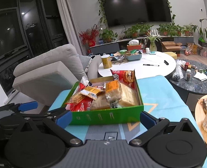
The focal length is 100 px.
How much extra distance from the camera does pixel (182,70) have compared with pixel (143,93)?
0.355 m.
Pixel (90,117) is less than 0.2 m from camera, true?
No.
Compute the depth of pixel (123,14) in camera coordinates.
1.978 m.
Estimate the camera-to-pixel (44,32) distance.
1.536 m.
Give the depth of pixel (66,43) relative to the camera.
2.191 m.
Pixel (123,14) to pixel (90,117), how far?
2.429 m.
